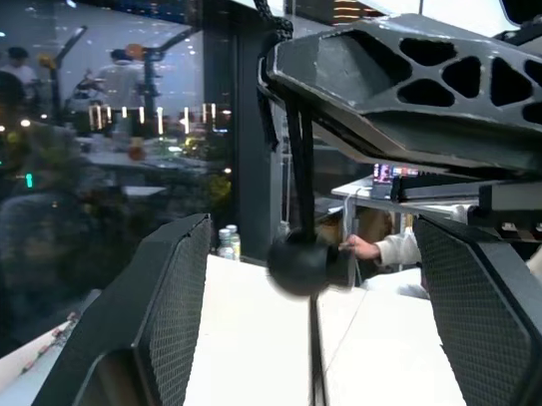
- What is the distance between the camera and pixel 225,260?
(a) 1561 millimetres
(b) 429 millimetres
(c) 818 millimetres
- c
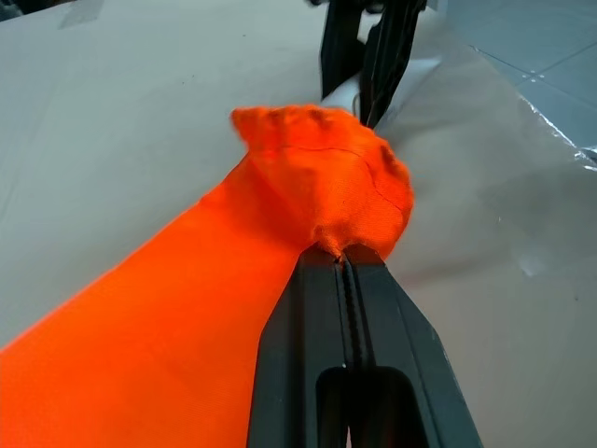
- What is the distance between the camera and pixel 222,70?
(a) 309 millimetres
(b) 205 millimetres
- a
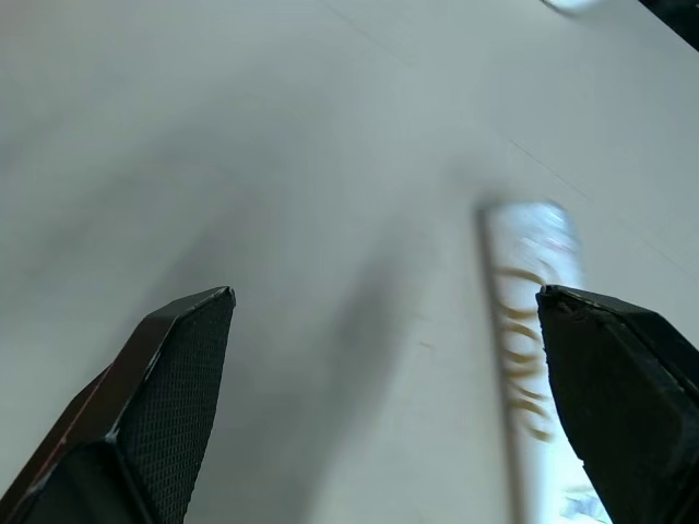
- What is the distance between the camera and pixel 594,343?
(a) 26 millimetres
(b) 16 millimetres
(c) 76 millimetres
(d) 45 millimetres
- c
